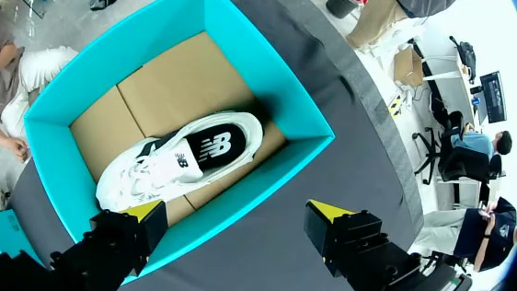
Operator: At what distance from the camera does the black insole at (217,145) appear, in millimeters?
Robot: 291 mm
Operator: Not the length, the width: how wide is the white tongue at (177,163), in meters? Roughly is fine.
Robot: 0.04 m
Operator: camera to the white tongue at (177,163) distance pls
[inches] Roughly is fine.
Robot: 9 in
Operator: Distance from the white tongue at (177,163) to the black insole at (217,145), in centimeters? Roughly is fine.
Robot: 8 cm
